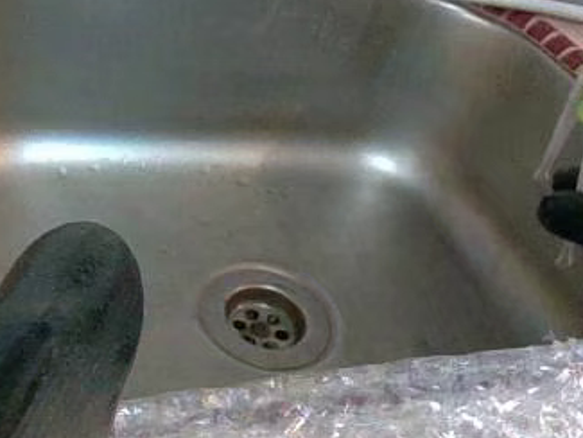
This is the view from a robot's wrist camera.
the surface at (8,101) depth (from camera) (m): 0.42
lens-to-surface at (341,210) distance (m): 0.53
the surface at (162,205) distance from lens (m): 0.47
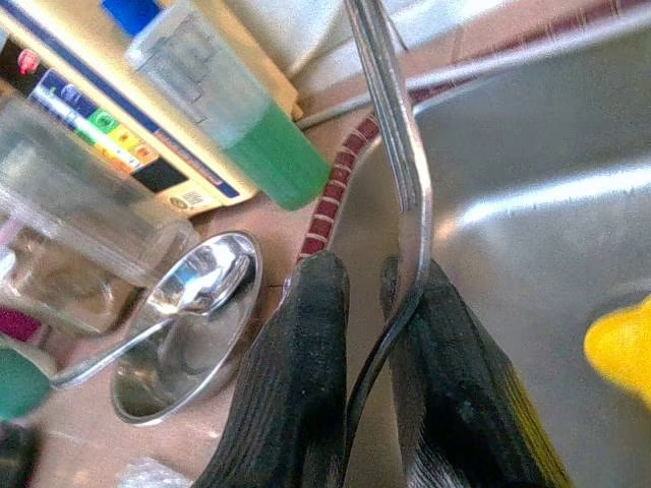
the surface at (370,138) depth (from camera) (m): 0.37
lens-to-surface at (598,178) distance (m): 0.35
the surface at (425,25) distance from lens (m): 0.37
